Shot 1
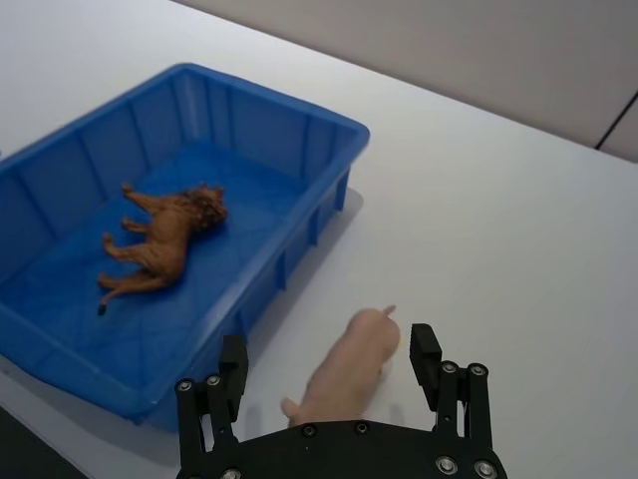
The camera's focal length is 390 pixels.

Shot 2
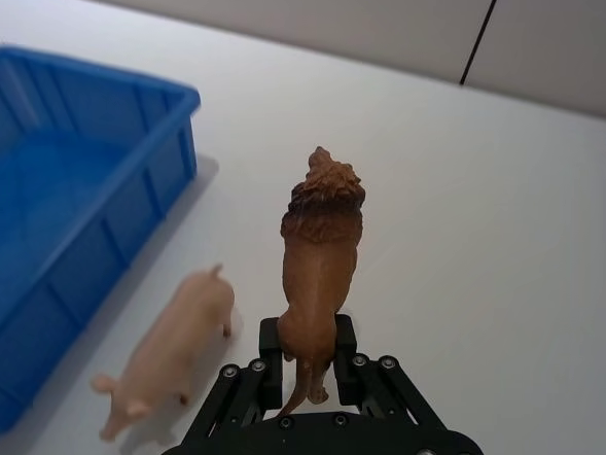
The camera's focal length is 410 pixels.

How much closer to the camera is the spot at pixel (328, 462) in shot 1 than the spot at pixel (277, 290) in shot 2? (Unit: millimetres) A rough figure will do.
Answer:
166
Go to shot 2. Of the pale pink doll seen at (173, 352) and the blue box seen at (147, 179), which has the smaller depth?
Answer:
pale pink doll
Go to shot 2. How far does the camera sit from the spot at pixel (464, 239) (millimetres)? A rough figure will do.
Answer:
311
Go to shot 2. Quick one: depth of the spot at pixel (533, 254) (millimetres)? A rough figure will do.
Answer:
306
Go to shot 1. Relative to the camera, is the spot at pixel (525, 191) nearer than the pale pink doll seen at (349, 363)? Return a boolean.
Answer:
false
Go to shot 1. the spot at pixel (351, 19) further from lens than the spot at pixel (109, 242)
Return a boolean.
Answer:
true
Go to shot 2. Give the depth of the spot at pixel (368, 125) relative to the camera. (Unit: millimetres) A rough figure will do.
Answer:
398
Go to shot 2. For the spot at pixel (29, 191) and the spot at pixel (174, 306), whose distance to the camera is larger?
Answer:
spot at pixel (29, 191)
